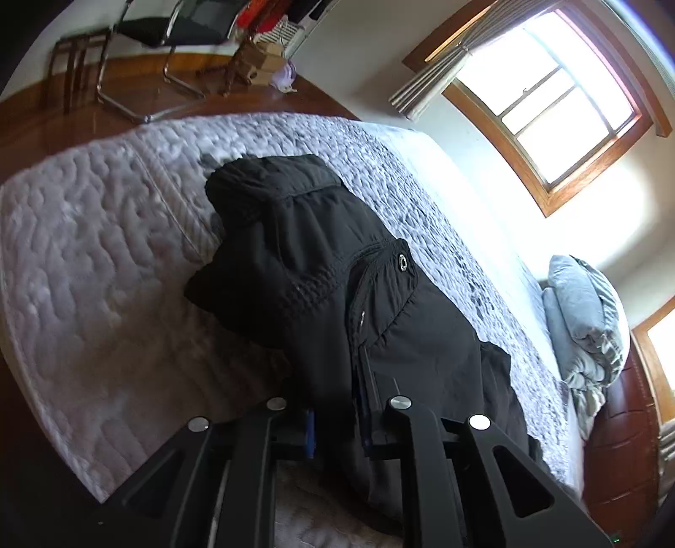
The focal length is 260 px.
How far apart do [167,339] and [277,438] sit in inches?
3.56

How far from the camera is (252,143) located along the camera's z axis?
248mm

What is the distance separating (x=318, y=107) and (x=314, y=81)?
265 mm

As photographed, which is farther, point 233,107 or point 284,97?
point 284,97

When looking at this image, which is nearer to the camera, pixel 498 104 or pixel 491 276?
pixel 491 276

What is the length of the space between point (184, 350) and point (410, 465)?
0.399ft

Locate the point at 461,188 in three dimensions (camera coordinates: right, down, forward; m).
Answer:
(0.562, -0.442, 1.021)

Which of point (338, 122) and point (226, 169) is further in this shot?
point (338, 122)

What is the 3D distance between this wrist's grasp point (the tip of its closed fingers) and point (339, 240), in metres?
0.062

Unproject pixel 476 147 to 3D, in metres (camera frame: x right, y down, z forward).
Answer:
(1.033, -1.034, 1.526)

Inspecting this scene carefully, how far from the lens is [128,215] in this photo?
0.415ft

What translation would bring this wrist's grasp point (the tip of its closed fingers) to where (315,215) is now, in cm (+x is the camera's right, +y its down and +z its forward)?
(-1.2, -7.5, 1.1)

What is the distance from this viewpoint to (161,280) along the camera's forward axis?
0.128m

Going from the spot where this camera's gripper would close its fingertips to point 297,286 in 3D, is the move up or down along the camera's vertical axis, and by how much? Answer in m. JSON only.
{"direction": "up", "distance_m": 0.035}

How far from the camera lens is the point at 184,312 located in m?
0.130

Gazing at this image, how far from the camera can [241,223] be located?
11.6 cm

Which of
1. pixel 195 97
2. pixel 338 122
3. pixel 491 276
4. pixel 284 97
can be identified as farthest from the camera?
pixel 284 97

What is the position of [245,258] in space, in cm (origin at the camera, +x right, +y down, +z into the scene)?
(-3.9, -1.2, 10.5)

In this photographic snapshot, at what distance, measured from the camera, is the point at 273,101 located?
5.142 feet

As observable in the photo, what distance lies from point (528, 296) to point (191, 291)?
4.131 feet

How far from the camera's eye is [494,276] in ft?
2.352

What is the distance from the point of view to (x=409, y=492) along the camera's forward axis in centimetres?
4.6

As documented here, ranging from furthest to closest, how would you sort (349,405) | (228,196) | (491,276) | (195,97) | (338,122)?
(195,97) → (491,276) → (338,122) → (228,196) → (349,405)

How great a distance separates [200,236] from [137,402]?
0.369ft

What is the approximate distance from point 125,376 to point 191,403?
0.038 metres

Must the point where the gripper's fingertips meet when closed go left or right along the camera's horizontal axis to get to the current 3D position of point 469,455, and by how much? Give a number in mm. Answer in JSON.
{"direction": "right", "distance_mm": 38}

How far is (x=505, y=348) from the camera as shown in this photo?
46.4cm
